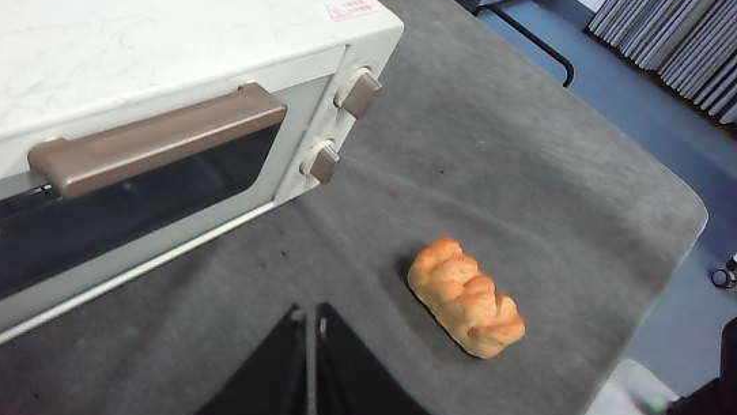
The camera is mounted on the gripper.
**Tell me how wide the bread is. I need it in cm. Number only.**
5.8

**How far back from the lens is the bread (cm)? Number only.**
50.1

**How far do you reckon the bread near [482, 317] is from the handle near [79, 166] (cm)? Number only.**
35.5

